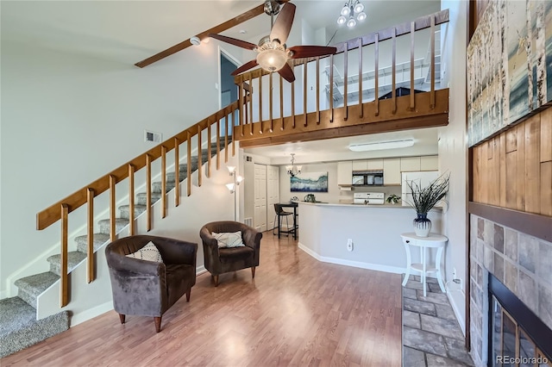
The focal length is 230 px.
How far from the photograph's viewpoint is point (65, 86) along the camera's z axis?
2.96 metres

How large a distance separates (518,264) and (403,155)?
4.81 meters

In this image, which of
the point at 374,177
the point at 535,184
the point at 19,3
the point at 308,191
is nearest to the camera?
the point at 535,184

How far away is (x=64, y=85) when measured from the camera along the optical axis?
2.95 meters

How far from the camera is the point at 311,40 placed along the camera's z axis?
5.70 m

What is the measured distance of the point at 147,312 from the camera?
2.21 meters

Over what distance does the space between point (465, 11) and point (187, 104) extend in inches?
176

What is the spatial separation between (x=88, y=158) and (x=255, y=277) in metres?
2.89

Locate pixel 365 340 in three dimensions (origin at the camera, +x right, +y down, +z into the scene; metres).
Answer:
(0.78, 1.38, 2.04)

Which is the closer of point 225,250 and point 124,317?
point 124,317

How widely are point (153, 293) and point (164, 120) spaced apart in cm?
320

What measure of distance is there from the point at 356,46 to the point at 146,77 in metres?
3.42

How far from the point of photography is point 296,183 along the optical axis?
287 inches

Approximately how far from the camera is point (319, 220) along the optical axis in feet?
14.1

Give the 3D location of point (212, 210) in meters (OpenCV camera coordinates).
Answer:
(-1.08, 0.46, 3.97)

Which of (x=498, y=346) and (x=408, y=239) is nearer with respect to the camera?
(x=498, y=346)

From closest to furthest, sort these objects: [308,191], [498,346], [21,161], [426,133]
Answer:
[498,346]
[21,161]
[426,133]
[308,191]

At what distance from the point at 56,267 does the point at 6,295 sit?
0.59 m

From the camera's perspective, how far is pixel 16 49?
8.42 ft

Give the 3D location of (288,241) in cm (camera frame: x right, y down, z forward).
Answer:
(31, 142, 569)

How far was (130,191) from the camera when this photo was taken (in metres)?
2.75

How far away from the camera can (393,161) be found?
5586mm

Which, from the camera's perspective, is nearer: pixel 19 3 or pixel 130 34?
pixel 19 3
